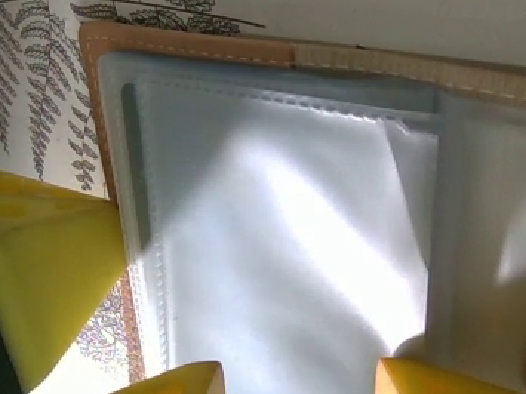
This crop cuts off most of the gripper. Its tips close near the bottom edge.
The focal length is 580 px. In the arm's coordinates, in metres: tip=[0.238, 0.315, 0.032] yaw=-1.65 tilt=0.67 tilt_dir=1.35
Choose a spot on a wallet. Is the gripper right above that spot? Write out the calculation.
Wallet: pixel (338, 209)
Spot straight below the gripper: (356, 338)
Error right in the picture ~ -0.003 m
Error up in the picture ~ 0.025 m
Picture right, in the arm's axes = (cos(yaw), sin(yaw)) = (cos(-1.65), sin(-1.65)) = (-0.079, -0.997)
Picture up, in the arm's axes = (-sin(yaw), cos(yaw)) = (0.997, -0.079)
Move = error right * picture right + error up * picture up = -0.003 * (-0.079, -0.997) + 0.025 * (0.997, -0.079) = (0.025, 0.001) m
New position = tip + move = (0.238, 0.315) + (0.025, 0.001) = (0.263, 0.316) m
Length of the move = sqrt(0.025**2 + 0.001**2) = 0.025 m
Lined up (within 0.02 m)? 0.025 >= 0.02, so no
